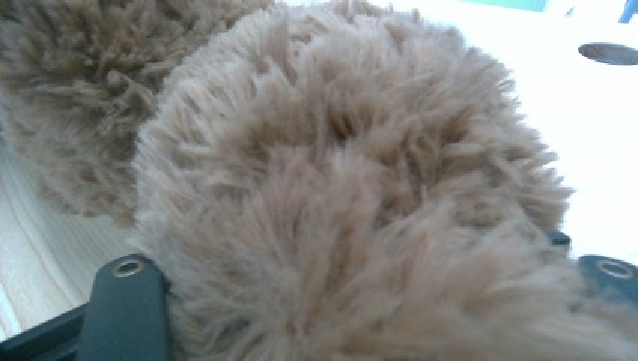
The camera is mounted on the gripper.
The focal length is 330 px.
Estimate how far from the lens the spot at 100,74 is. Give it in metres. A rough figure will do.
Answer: Roughly 0.11 m.
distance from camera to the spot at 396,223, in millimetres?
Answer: 63 mm, roughly.
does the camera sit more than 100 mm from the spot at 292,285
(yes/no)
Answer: no
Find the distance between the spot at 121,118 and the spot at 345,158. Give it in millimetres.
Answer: Best guess: 89 mm.
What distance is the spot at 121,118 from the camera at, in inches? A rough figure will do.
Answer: Roughly 4 in.
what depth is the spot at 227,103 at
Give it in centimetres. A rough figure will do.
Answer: Roughly 8 cm from the viewpoint.
